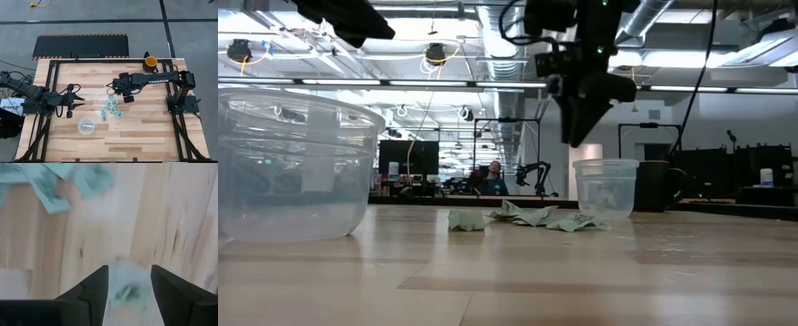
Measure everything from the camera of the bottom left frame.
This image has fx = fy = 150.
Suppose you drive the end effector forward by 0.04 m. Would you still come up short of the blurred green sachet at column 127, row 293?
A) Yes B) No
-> A
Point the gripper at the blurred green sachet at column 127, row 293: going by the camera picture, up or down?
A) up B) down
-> B
